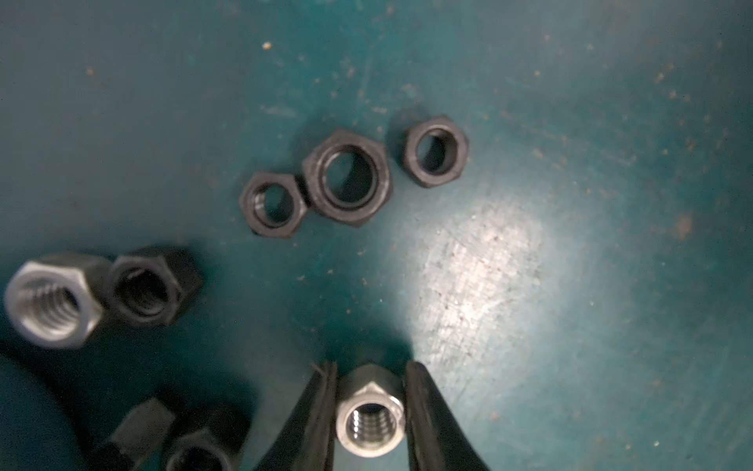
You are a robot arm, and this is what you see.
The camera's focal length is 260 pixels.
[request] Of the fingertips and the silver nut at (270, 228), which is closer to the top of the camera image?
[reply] The silver nut at (270, 228).
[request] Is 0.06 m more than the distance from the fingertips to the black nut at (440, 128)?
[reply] No.
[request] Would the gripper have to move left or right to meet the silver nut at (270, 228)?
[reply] Left.
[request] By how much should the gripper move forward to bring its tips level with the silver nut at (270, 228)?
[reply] Roughly 0.006 m.
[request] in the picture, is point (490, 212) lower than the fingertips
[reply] No.
